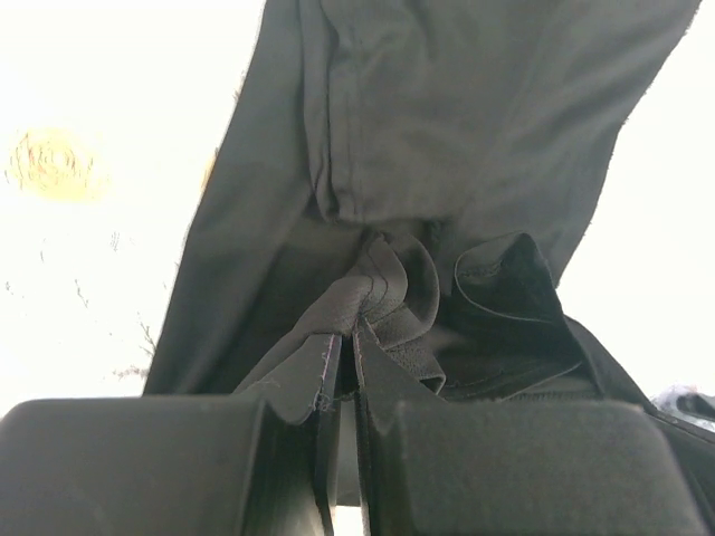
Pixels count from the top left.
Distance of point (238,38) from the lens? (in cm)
roughly 18.1 centimetres
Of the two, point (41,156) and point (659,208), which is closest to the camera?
point (41,156)
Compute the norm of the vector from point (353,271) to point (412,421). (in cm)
roughly 17.6 centimetres
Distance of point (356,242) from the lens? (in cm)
roughly 22.3 centimetres
